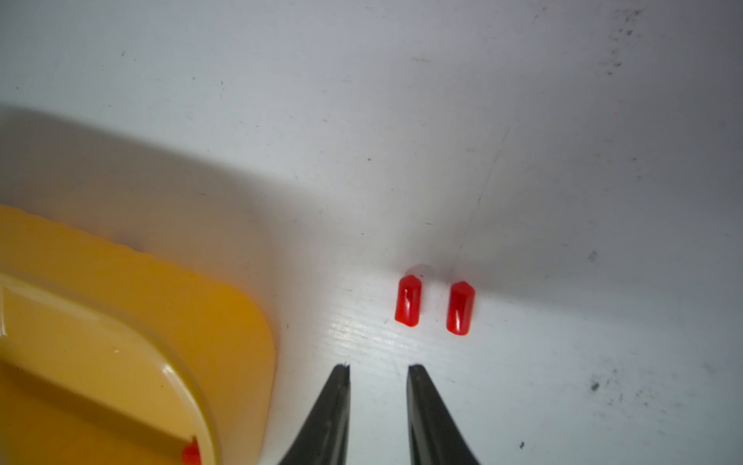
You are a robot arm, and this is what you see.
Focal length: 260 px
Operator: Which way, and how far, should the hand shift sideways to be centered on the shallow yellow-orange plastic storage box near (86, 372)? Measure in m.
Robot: left 0.198 m
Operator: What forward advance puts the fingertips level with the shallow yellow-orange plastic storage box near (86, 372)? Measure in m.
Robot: 0.056 m
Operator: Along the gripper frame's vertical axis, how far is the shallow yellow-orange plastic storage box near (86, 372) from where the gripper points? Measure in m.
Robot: down 0.073 m
